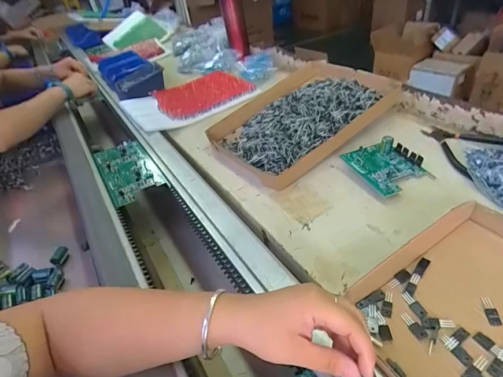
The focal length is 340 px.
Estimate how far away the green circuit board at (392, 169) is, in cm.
51.7
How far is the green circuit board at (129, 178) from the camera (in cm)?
64.9
